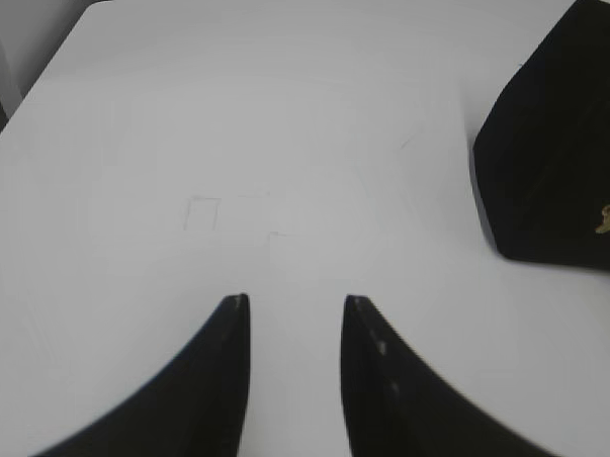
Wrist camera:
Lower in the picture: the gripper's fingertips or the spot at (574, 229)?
The gripper's fingertips are lower in the picture.
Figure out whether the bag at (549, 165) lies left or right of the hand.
Right, judging by the image.
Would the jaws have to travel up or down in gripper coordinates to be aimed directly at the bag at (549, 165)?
Move down.
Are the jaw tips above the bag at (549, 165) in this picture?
No.
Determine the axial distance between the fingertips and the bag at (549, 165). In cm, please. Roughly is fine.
Roughly 24 centimeters ahead of the tips.
